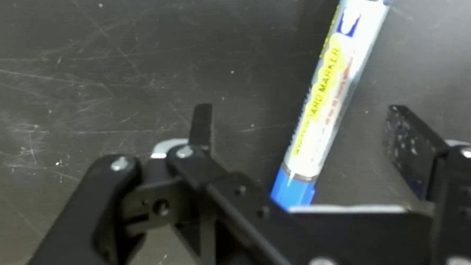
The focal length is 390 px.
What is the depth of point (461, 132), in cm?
18.7
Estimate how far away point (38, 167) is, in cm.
20.4
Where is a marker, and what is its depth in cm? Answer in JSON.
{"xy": [334, 83], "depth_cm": 16.1}
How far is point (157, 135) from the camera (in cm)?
19.4
